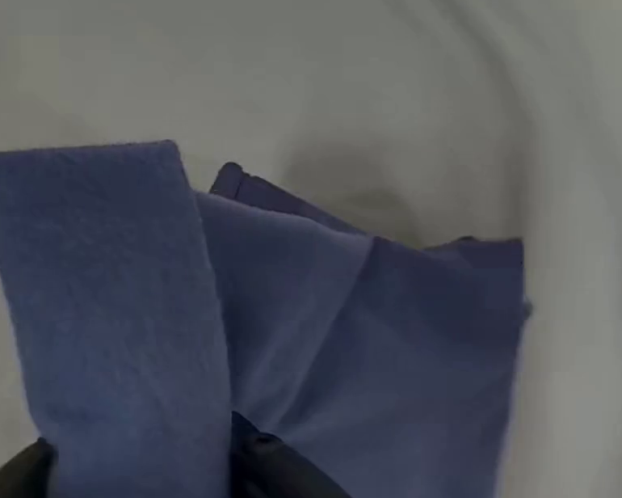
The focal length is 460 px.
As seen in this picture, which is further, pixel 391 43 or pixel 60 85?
pixel 391 43

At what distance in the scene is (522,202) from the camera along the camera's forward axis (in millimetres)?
277

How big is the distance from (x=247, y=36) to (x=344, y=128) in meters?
0.071

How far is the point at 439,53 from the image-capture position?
0.910ft

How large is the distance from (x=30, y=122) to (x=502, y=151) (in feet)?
0.890

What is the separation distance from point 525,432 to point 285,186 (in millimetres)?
200

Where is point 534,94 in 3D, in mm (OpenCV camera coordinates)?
(169, -104, 306)

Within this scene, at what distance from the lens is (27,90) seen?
0.183m

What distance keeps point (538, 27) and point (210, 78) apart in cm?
28.7

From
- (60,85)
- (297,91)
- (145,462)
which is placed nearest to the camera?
(145,462)

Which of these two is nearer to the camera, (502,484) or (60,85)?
(60,85)

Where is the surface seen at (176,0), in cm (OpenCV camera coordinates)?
(-6.6, -13.6, 21.9)

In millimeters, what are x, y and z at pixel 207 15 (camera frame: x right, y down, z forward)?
(-50, -126, 224)

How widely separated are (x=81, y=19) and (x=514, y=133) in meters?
0.273

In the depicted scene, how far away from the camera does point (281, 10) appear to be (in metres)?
0.241

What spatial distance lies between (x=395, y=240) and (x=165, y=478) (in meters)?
0.179

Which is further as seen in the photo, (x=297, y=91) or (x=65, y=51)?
(x=297, y=91)

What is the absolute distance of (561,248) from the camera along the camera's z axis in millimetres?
283

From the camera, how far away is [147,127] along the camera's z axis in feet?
0.662

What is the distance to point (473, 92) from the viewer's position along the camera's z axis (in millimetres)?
281

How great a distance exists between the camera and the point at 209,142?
0.211 m

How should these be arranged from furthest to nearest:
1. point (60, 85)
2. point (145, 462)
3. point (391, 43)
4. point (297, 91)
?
point (391, 43), point (297, 91), point (60, 85), point (145, 462)

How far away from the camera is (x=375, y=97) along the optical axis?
250 millimetres
